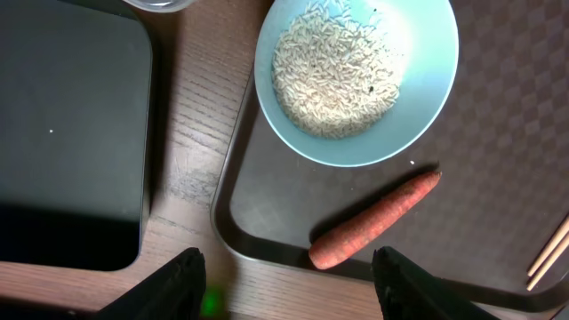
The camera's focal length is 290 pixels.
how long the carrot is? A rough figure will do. 0.13 m.
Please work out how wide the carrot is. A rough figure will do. 0.02 m.
